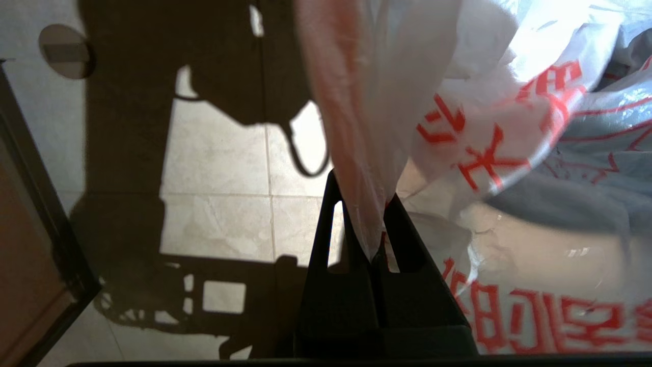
Prompt: Of the point at (286, 95) and the point at (208, 211), which sits deeper in the scene?
A: the point at (286, 95)
B: the point at (208, 211)
Response: B

Prompt: Check which of the point at (203, 249) and the point at (139, 75) is farther from the camera.
A: the point at (139, 75)
B: the point at (203, 249)
Response: B

Prompt: What's the straight distance from the point at (286, 95) over to the point at (208, 211)?
A: 34 centimetres
B: 12 centimetres
C: 20 centimetres
D: 56 centimetres
Response: C

Prompt: So how far away from us is the point at (256, 54) in this picture?
A: 39 centimetres
B: 22 centimetres
Response: A

Prompt: How far does the point at (275, 228) lie from the point of view of this shot?
A: 49 centimetres
B: 111 centimetres
C: 167 centimetres
D: 74 centimetres
Response: A

Prompt: From the camera, how far is the point at (223, 225)?
A: 49 centimetres
B: 76 centimetres
Response: A

